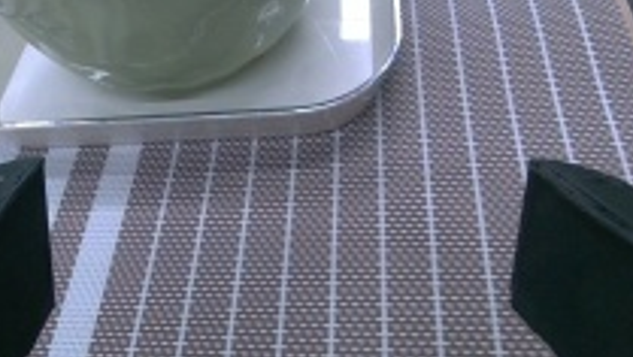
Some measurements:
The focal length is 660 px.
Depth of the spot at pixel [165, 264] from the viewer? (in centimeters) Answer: 18.3
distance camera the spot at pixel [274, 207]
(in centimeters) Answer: 19.1
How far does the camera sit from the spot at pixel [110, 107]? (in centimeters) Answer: 22.1
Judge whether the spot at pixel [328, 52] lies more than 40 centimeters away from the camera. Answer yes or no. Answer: no
